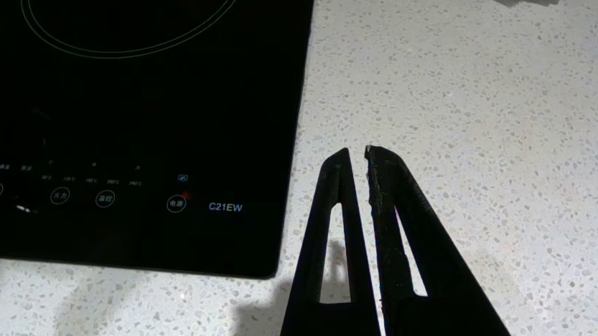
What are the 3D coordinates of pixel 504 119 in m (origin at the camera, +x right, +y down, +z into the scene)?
(0.145, -0.034, 0.317)

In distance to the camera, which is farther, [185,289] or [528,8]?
[528,8]

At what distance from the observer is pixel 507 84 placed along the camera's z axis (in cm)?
33.2

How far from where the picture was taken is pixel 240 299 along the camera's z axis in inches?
10.61

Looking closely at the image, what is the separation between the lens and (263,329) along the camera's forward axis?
0.260 m

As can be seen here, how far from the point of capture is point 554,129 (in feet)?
1.021

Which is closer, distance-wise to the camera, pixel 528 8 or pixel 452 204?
pixel 452 204

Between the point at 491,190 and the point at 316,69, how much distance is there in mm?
153

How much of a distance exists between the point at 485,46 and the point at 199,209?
0.805 ft

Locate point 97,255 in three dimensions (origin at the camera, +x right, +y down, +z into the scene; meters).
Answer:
(-0.120, 0.053, 0.285)

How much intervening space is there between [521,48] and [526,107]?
0.188ft

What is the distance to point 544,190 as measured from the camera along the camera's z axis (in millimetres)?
289

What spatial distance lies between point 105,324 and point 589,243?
0.951 ft

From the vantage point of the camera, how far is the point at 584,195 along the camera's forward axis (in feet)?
0.935

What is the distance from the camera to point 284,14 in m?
0.373

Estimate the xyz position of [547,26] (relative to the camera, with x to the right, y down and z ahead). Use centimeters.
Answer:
(19.9, -11.3, 35.7)

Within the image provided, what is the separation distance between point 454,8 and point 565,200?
0.180 m

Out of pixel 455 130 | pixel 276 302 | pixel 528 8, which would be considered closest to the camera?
pixel 276 302

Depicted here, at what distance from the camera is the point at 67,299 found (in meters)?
0.277

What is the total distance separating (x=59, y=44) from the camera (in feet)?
1.216

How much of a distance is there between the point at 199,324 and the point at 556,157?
0.251 metres

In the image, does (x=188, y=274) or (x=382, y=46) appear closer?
(x=188, y=274)

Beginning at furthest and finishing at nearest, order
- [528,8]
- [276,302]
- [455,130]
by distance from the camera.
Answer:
1. [528,8]
2. [455,130]
3. [276,302]
